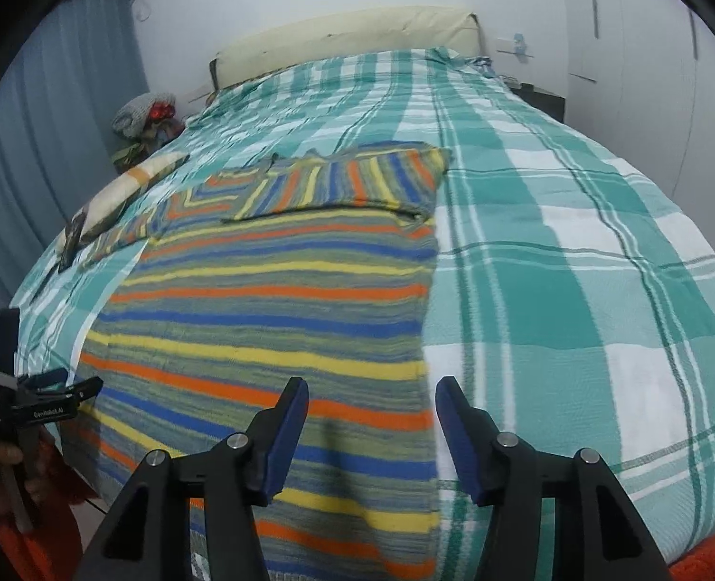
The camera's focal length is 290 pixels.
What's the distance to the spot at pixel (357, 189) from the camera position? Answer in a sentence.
The camera is separated from the spot at pixel (357, 189) by 0.303 m.
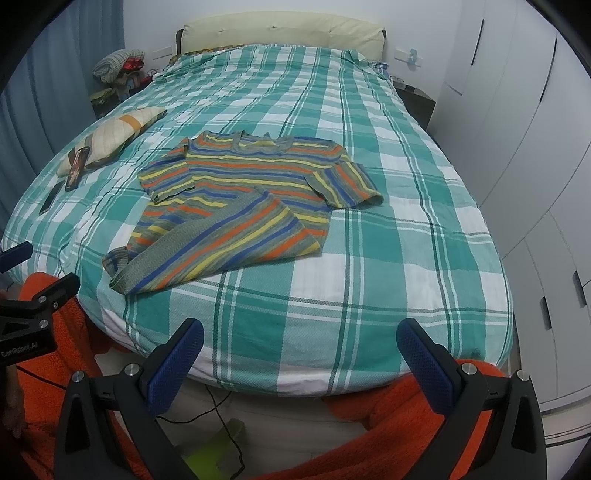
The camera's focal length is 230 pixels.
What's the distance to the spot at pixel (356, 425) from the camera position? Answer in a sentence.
The camera is separated from the spot at pixel (356, 425) by 0.563 m.
